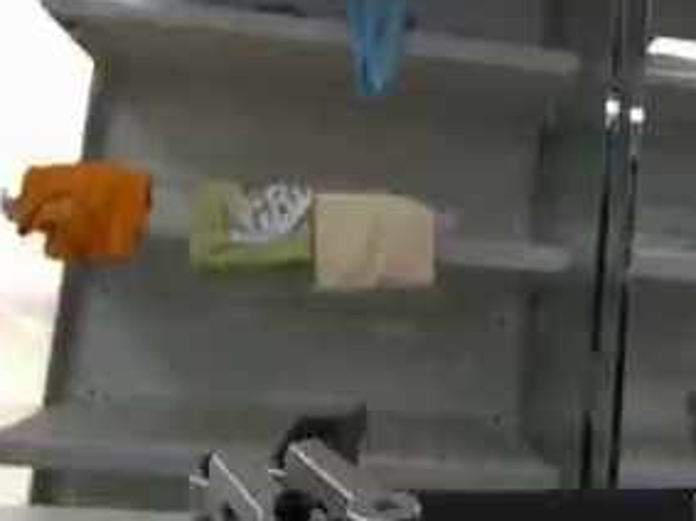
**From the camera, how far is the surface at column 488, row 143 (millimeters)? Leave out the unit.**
1693

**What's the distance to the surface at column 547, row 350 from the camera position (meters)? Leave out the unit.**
1.494

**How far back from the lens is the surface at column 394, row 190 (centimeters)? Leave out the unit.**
170.5

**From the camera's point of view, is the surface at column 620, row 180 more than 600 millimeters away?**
yes

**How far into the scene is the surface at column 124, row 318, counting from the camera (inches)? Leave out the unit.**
66.7

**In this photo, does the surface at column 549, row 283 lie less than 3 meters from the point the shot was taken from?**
yes

